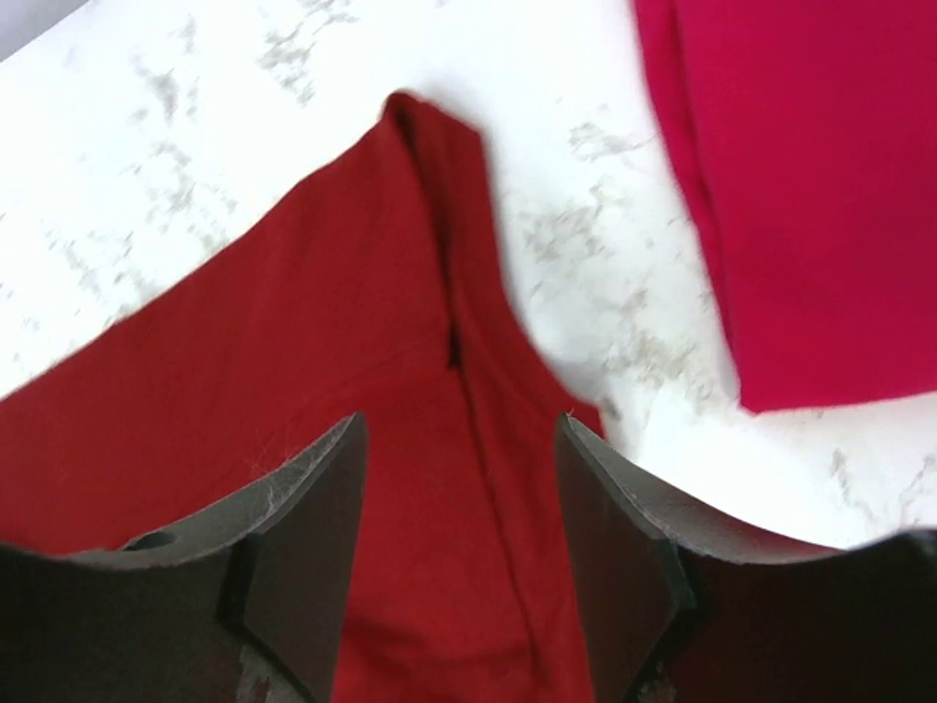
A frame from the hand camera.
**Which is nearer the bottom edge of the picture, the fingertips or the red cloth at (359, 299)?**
The fingertips.

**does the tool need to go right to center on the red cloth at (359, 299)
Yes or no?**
No.

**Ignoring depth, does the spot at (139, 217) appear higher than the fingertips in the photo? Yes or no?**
Yes.

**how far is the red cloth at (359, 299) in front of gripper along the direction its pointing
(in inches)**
Roughly 4.9 in.

